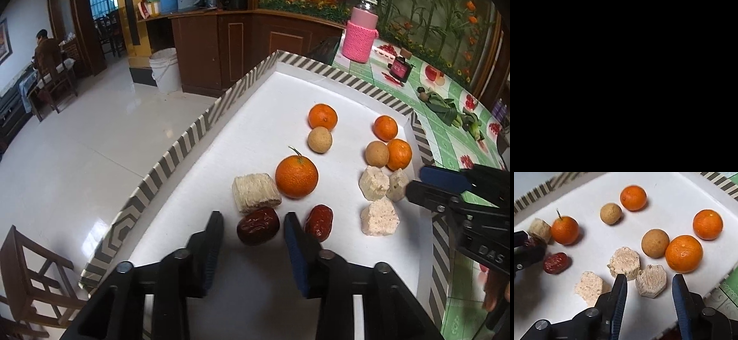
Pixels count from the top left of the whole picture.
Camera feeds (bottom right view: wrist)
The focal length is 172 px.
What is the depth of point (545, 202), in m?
0.212
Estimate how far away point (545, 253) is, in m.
0.173
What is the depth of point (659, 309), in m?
0.138
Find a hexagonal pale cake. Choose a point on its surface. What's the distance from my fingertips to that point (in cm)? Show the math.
Where the fingertips would meet: at (648, 284), depth ≈ 12.9 cm
Hexagonal pale cake: at (651, 280), depth ≈ 13.7 cm
Ahead = object depth - fingertip depth = 13.7 - 12.9 = 0.8 cm
Right of the fingertips ≈ 0.3 cm
Down from the fingertips ≈ -0.1 cm
Total distance = √(ahead² + right² + down²) = √(0.8² + 0.3² + (-0.1)²) = 0.9 cm
